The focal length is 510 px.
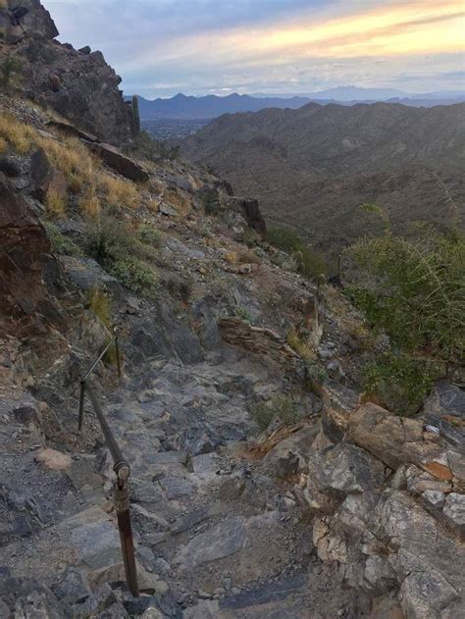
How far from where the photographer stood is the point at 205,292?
10.4m

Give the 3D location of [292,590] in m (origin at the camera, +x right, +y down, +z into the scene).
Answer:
(0.42, 1.93, 3.50)

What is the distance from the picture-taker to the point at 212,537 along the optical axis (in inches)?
164

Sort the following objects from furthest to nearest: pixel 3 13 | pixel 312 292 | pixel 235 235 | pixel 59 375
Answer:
pixel 3 13, pixel 235 235, pixel 312 292, pixel 59 375

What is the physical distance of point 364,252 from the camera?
6.36m

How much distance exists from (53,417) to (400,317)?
409cm

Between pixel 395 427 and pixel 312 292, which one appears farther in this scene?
pixel 312 292

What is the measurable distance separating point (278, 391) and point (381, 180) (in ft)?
217

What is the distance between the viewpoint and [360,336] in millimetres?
12711

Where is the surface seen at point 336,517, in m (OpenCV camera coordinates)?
(0.77, 1.52, 3.72)

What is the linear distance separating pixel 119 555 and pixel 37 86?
23.7 meters

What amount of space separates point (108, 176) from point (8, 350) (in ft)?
27.9

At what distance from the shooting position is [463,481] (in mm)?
3482

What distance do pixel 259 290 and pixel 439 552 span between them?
870cm

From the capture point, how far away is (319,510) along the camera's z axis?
13.0ft

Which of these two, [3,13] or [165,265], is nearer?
[165,265]

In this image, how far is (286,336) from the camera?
10.5 meters

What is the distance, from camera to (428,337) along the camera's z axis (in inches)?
239

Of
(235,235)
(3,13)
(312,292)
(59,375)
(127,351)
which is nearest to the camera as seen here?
(59,375)

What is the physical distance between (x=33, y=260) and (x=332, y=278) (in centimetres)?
1581

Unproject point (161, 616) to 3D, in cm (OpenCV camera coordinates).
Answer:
(-42, 180, 298)

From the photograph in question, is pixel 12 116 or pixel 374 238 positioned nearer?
pixel 374 238

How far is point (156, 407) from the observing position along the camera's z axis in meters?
7.32
